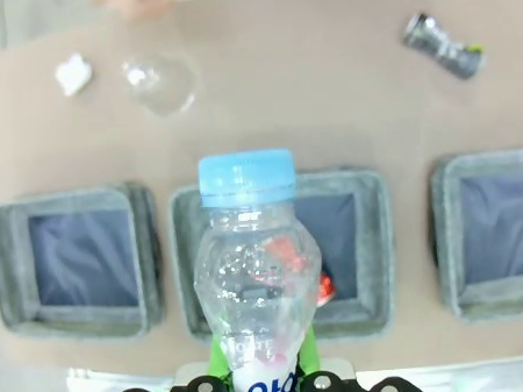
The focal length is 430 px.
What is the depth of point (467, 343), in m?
0.592
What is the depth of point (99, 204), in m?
0.645
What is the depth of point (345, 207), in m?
0.590
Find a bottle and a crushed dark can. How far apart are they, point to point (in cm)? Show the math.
Bottle: at (257, 275), depth ~ 11.2 cm
Crushed dark can: at (463, 59), depth ~ 49.6 cm
Difference in the image plane ~ 37.3 cm
Depth difference = 49.6 - 11.2 = 38.4 cm
Distance = sqrt(difference in the image plane**2 + depth difference**2) = sqrt(37.3**2 + 38.4**2) = 53.5 cm
